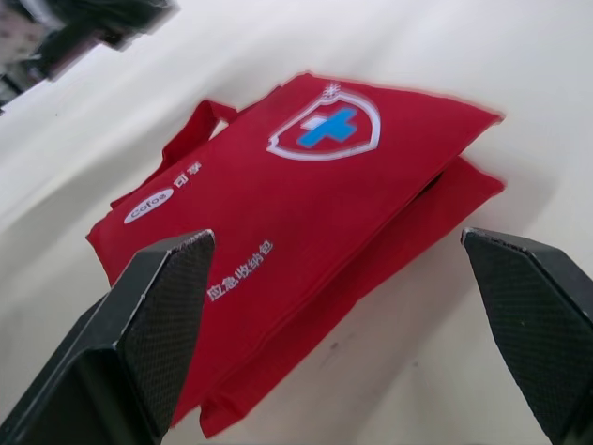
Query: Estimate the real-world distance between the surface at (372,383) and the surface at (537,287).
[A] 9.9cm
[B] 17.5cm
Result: [A] 9.9cm
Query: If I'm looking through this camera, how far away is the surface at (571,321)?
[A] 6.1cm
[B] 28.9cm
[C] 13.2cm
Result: [A] 6.1cm
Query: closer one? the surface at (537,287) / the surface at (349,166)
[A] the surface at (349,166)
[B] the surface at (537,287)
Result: [B] the surface at (537,287)
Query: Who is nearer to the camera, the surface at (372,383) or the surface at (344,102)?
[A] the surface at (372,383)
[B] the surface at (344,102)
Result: [A] the surface at (372,383)
